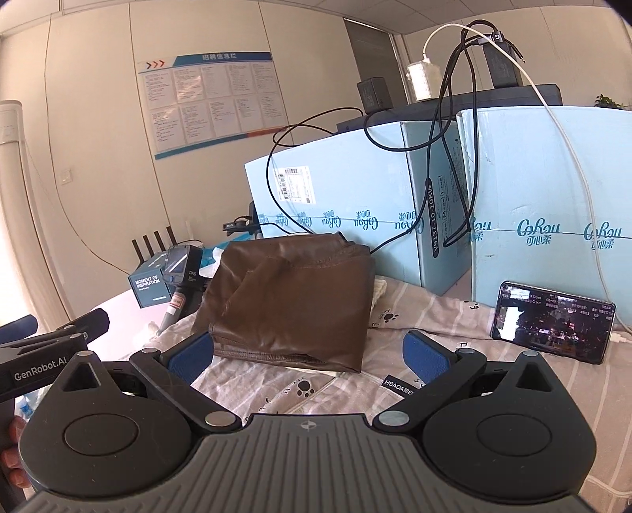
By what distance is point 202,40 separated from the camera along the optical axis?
5.453 ft

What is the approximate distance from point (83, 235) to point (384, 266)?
1.752 metres

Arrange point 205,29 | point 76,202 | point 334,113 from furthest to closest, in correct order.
point 334,113 > point 205,29 > point 76,202

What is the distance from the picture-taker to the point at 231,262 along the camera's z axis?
1.536ft

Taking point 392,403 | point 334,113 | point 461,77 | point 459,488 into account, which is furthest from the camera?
point 461,77

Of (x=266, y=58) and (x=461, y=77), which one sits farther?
(x=461, y=77)

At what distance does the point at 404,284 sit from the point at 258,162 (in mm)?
420

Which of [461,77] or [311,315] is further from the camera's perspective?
[461,77]

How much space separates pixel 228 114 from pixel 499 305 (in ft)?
7.040

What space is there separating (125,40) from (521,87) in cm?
228.8

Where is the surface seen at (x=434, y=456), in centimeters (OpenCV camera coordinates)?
(2.4, 3.6, 4.3)

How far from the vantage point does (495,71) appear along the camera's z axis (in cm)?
25.5

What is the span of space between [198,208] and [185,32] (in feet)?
4.623

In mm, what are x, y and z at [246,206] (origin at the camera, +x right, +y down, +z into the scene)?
(-448, -416, 2118)

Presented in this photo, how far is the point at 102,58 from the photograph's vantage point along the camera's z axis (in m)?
1.241

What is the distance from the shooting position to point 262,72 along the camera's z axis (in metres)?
2.032

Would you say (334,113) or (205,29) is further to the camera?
(334,113)

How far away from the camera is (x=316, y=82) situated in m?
2.371

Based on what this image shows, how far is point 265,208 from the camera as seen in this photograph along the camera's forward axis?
2.236 ft

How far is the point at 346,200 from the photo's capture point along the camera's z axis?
0.464 metres

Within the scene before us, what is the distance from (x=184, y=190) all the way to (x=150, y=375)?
197.2 cm

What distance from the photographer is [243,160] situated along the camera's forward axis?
2058mm

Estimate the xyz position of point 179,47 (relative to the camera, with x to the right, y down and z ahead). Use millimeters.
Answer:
(-927, -1575, 1573)
